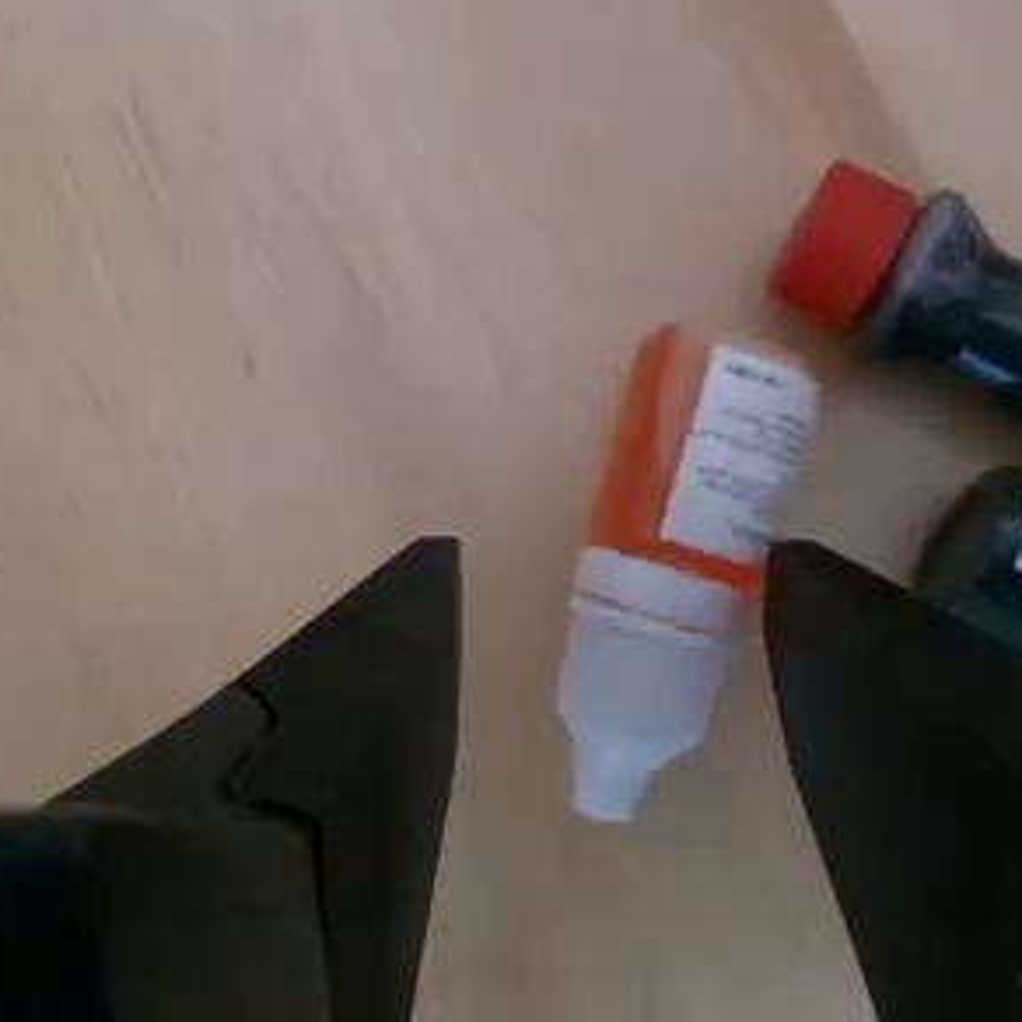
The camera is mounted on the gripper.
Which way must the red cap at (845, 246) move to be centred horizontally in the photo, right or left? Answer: left
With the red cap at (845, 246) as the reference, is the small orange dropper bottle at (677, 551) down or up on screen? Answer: down
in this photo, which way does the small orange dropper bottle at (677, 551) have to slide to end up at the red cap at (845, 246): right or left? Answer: right
